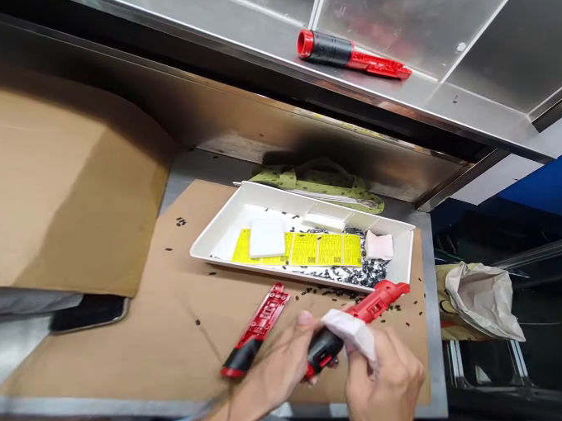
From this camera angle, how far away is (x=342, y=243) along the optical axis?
58.7 cm

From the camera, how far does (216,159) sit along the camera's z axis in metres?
0.744

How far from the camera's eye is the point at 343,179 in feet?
2.016

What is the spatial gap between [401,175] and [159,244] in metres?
0.533

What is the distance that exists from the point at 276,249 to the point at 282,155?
0.990ft

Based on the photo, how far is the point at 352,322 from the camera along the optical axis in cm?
26.2

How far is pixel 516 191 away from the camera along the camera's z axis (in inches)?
22.10

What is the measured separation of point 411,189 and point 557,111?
1.326 feet

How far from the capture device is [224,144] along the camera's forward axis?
2.287 feet

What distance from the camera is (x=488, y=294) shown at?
2.928 ft

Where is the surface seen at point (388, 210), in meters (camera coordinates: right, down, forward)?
(0.286, 0.007, 0.708)

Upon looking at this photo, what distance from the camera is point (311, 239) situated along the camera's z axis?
1.974 feet

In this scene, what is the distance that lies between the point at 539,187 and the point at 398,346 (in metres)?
0.657

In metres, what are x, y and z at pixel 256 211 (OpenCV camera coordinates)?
(-0.047, 0.002, 0.642)

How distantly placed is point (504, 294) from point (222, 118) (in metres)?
1.123

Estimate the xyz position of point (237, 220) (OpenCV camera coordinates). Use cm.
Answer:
(-8.0, 2.4, 61.7)

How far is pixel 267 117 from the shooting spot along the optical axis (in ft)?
1.862
